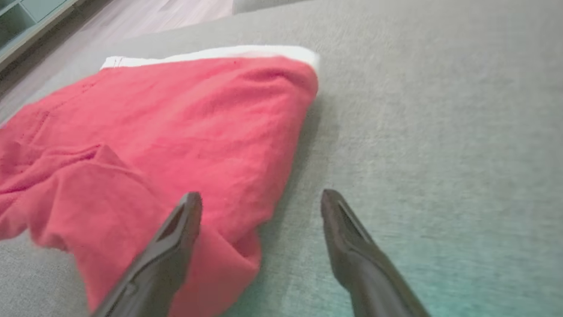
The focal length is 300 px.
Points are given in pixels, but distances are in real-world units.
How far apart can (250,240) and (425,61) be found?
0.148 metres

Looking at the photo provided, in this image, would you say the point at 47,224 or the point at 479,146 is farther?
the point at 479,146

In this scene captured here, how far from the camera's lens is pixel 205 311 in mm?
105

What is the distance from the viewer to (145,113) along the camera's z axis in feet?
0.513

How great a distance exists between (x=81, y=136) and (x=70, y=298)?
0.299 ft

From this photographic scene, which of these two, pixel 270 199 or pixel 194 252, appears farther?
pixel 270 199

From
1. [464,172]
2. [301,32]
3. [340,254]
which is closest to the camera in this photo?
[340,254]

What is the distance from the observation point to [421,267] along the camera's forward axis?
0.369ft

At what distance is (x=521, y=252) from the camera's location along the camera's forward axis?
10.7cm

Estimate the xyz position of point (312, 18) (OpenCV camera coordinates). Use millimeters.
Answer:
(27, -125, 275)

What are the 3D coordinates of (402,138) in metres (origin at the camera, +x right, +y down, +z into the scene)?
(0.059, -0.010, 0.151)

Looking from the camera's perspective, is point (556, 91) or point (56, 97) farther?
point (56, 97)

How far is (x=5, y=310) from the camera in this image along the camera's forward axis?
0.161m

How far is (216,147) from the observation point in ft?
0.426

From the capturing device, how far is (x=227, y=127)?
0.438 ft

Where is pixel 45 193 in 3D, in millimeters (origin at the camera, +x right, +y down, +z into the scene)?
(-75, 11, 87)

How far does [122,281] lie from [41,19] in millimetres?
2417

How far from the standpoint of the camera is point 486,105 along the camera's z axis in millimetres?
150

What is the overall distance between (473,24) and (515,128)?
0.094m

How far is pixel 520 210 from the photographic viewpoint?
0.115 meters

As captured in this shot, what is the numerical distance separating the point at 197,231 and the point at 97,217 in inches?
1.22

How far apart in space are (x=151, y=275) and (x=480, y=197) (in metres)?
0.124

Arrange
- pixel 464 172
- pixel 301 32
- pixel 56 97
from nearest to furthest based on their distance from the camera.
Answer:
pixel 464 172
pixel 56 97
pixel 301 32
